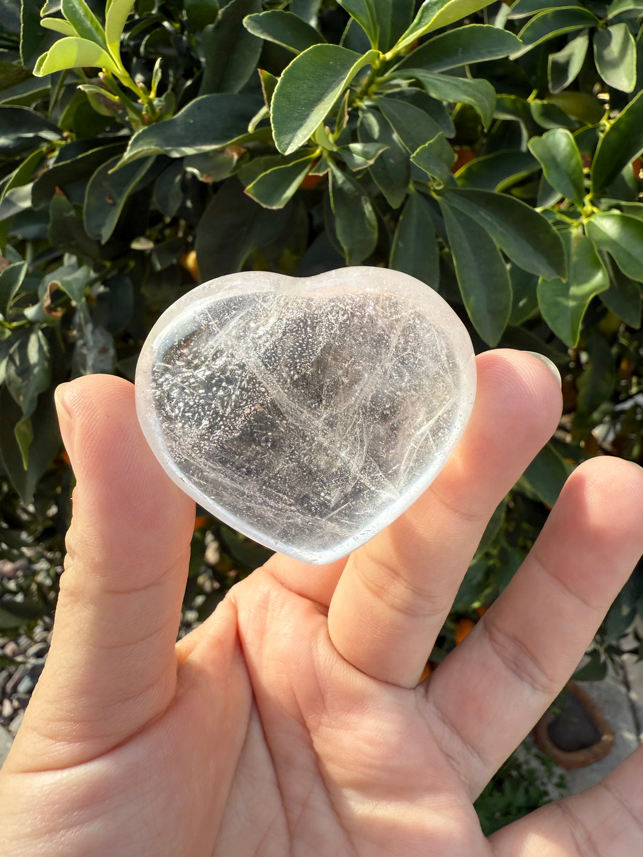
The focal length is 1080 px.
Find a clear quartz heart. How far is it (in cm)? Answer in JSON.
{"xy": [305, 401], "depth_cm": 16.6}
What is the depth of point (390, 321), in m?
0.165
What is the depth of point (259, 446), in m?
0.166
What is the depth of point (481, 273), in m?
0.177
